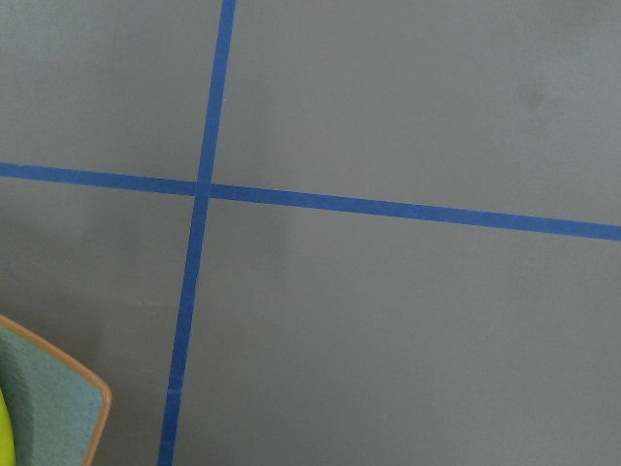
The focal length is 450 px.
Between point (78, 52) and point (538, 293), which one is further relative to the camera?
point (78, 52)

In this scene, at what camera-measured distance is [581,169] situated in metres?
0.307

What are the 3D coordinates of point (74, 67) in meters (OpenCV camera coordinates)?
(-0.172, -0.122, 0.327)

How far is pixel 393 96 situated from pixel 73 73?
0.232m

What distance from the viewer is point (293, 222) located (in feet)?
1.017

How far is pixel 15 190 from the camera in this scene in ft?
1.045

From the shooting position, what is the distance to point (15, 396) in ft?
0.859

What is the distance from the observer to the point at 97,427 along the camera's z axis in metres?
0.237

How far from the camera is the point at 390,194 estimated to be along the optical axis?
31.0 centimetres

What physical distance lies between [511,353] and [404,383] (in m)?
0.074

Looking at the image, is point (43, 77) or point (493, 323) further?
point (43, 77)

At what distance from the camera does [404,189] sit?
12.19 inches

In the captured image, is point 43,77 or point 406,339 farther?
point 43,77

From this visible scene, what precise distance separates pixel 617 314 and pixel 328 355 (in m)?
0.193

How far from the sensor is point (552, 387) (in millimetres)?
293

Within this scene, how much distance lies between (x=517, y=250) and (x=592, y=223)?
54 mm

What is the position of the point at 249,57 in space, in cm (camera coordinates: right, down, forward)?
(-4.4, -12.7, 32.3)

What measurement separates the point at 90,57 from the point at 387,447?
0.341m

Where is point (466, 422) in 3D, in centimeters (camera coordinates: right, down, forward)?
(10.1, 12.2, 29.3)

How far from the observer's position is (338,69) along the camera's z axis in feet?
1.049

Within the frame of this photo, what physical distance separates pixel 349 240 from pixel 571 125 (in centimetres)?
17.3
